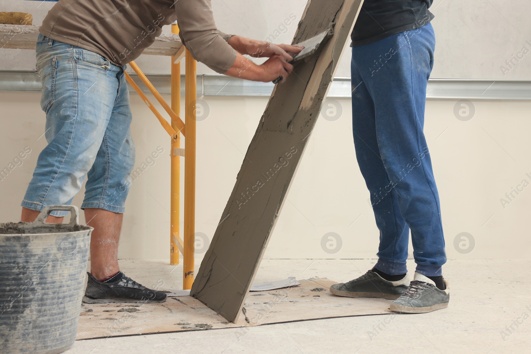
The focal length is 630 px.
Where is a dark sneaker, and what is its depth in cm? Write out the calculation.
Location: (120, 292)
Edges: (86, 290), (166, 295)
Size in the image = √((166 − 86)² + (295 − 290)²) = 80 px
Real size ≈ 28.1 cm
Distance = focal length × real size ÷ size in the image = 630 × 28.1 ÷ 80 = 221.3 cm
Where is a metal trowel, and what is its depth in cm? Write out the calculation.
Location: (308, 48)
Edges: (273, 80), (331, 29)
Size in the image = √((331 − 273)² + (80 − 29)²) = 77 px
Real size ≈ 25.5 cm
Distance = focal length × real size ÷ size in the image = 630 × 25.5 ÷ 77 = 208.6 cm
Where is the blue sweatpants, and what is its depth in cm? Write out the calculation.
Location: (398, 148)
Edges: (387, 38), (406, 271)
Size in the image = √((406 − 387)² + (271 − 38)²) = 234 px
Real size ≈ 81.0 cm
Distance = focal length × real size ÷ size in the image = 630 × 81.0 ÷ 234 = 218.1 cm
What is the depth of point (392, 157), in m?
2.182
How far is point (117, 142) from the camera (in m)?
2.267
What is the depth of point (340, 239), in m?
3.310
